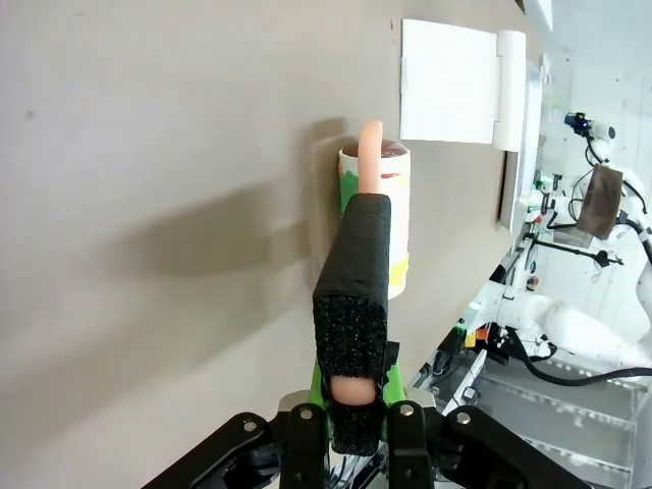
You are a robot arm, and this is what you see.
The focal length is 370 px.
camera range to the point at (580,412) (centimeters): 286.0
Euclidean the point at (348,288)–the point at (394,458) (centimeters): 4.5
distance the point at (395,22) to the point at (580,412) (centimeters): 405.2
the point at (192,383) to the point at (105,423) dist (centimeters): 5.4
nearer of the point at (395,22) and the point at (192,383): point at (192,383)
